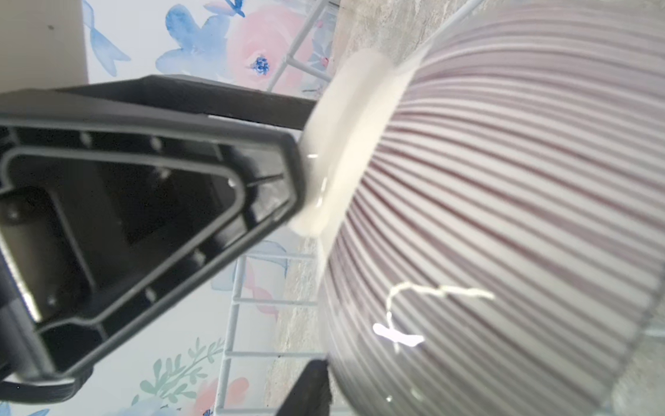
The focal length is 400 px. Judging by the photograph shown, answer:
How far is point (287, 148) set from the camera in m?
0.08

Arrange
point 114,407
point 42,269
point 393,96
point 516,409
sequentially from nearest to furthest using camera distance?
point 516,409 → point 393,96 → point 42,269 → point 114,407

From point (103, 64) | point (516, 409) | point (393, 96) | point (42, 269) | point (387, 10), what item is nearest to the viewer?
point (516, 409)

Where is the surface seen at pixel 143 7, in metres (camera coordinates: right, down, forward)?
(-0.252, -0.259, 0.558)

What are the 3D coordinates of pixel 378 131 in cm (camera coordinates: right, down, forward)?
(0.9, -1.4, 7.4)

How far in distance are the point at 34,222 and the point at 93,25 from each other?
0.55 meters

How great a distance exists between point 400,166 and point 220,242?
0.157 ft

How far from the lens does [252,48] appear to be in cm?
60.7

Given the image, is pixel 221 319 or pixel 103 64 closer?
pixel 103 64

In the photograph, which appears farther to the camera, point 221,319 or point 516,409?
point 221,319

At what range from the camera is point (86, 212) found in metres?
0.11

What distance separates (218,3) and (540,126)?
2.058 feet

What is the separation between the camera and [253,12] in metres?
0.60

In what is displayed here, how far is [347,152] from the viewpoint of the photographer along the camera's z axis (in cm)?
7.9

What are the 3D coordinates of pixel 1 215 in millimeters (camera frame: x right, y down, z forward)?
(-71, 0, 99)

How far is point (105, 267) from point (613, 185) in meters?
0.12

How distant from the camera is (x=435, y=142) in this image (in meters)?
0.06

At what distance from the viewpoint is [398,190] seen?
66mm

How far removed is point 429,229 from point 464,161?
0.01 meters

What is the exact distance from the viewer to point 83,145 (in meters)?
0.09

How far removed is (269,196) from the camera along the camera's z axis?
0.09 m

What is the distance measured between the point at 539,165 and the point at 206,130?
0.07 m

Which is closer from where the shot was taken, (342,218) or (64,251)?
(342,218)
